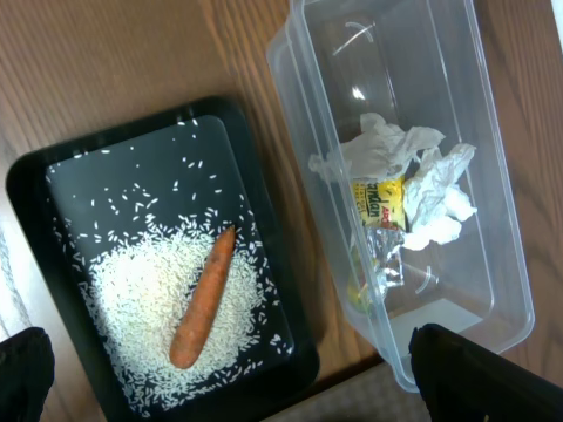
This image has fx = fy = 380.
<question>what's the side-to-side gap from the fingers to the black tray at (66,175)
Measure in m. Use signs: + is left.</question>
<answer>+0.136</answer>
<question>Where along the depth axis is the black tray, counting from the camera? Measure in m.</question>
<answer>0.317</answer>
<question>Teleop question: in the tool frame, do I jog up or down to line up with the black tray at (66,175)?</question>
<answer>down</answer>
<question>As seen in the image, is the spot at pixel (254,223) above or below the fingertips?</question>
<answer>above</answer>
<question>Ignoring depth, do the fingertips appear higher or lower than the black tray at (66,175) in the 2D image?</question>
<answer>lower</answer>
